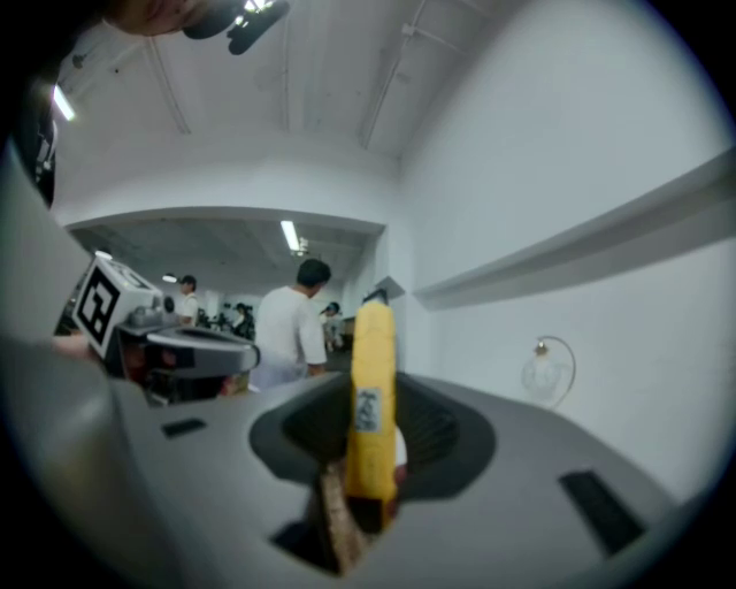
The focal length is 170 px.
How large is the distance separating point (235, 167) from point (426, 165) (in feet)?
6.116

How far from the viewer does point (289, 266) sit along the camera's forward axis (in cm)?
631.0

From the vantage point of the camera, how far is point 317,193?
1441 mm

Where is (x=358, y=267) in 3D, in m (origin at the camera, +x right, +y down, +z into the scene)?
(-0.363, -0.563, 4.262)

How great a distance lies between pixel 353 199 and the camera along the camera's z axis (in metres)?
1.530

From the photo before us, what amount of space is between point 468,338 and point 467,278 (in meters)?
0.358

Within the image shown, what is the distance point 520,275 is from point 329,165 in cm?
189.3

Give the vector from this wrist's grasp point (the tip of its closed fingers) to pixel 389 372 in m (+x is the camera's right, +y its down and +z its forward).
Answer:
(0.018, 0.001, 0.001)

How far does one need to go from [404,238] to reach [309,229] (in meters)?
2.937

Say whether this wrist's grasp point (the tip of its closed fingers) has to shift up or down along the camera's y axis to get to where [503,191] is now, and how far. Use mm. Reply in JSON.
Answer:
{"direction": "up", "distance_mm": 466}

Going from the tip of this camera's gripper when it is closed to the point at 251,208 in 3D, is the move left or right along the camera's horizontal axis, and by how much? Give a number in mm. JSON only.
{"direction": "left", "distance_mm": 1084}

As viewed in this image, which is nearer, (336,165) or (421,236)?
(421,236)

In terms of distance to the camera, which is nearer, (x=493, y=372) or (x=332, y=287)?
(x=493, y=372)

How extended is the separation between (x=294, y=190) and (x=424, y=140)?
1.251 metres

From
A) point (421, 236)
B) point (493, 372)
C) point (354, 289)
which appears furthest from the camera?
point (354, 289)

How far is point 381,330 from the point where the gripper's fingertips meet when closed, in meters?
0.030

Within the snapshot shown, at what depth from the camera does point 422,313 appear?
1.391 m

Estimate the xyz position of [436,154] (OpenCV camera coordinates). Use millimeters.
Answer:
(471, -1002, 1040)

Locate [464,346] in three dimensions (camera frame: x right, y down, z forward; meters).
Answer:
(0.565, 0.353, 0.965)

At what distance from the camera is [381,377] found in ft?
0.347

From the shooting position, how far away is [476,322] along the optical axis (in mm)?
891

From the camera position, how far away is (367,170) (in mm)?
1650

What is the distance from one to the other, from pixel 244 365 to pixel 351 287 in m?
5.027

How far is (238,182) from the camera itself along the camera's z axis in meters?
1.250

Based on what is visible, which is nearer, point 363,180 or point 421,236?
point 421,236

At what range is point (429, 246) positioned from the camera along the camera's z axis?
1.151 meters

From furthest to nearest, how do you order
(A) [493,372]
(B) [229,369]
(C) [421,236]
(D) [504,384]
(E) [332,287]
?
1. (E) [332,287]
2. (C) [421,236]
3. (A) [493,372]
4. (D) [504,384]
5. (B) [229,369]
